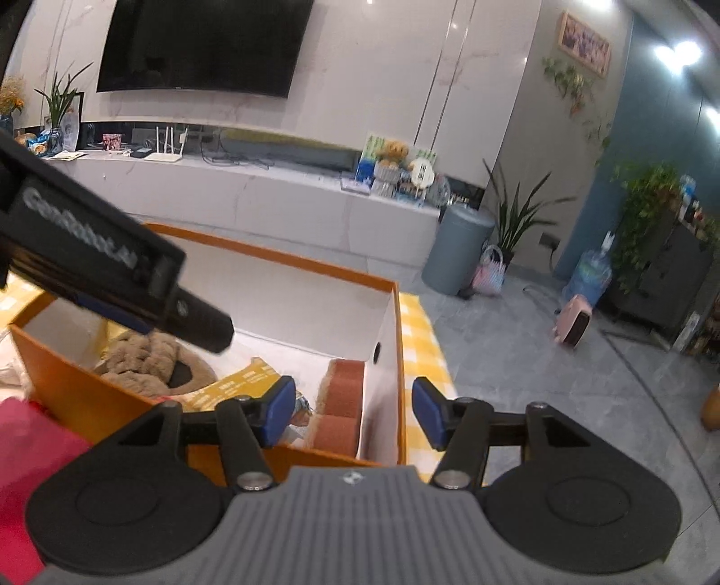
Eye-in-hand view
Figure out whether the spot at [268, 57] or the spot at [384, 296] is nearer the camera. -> The spot at [384, 296] is the nearer one.
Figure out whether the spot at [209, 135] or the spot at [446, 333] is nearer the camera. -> The spot at [446, 333] is the nearer one.
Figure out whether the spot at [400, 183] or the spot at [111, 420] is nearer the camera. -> The spot at [111, 420] is the nearer one.
